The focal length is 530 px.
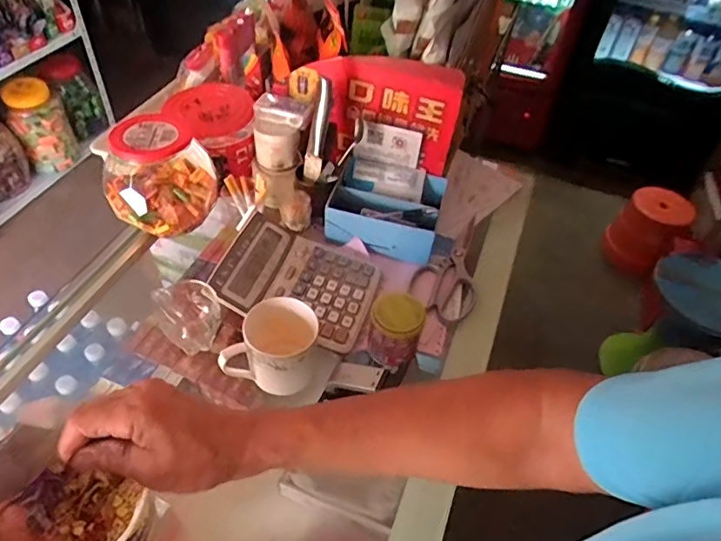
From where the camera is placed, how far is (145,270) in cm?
149.5

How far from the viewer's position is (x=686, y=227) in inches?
91.40

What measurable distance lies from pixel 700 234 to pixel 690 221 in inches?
2.86

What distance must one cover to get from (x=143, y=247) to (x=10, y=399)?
1.202 feet

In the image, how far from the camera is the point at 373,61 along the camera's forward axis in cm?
69.7

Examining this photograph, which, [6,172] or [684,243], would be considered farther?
[684,243]

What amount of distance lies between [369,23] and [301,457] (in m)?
0.571

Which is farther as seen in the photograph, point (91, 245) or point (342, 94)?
point (91, 245)

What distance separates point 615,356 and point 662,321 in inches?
11.38

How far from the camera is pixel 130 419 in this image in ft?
1.204

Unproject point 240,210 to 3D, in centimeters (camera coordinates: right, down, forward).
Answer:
(-17.4, -8.6, 77.4)

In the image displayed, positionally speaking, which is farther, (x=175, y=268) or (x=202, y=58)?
(x=175, y=268)

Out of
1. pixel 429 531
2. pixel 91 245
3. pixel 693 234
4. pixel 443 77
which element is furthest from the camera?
pixel 693 234

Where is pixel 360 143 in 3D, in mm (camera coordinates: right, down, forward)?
(0, -184, 771)

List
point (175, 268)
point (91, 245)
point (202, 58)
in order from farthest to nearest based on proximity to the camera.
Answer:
point (91, 245) > point (175, 268) > point (202, 58)

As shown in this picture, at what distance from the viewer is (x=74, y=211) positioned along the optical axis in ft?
5.673

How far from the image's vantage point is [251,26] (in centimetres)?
86.5

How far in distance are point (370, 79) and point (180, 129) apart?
259 mm

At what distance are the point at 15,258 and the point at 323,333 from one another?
152.5 centimetres

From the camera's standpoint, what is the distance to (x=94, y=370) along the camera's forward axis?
95.6 cm

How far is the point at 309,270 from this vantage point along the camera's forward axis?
0.718m

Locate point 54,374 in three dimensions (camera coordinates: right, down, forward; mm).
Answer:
(-542, 184, 946)

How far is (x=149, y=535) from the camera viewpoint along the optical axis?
0.468 metres
